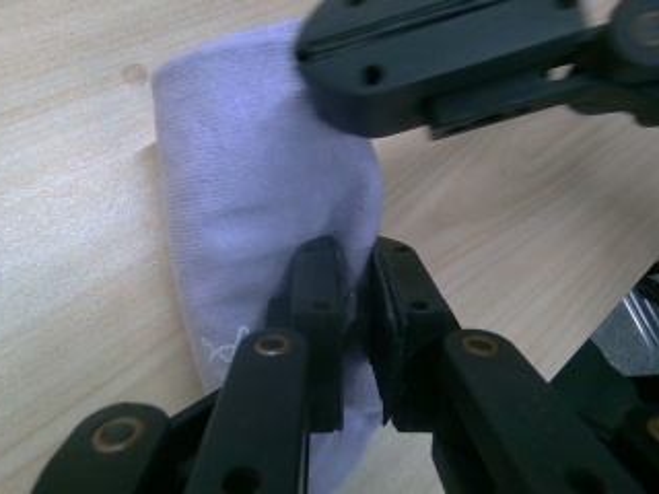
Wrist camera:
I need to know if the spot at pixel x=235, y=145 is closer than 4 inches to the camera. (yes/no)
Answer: Yes
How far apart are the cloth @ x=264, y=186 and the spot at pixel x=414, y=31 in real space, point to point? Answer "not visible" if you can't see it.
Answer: They're about 1.4 inches apart.
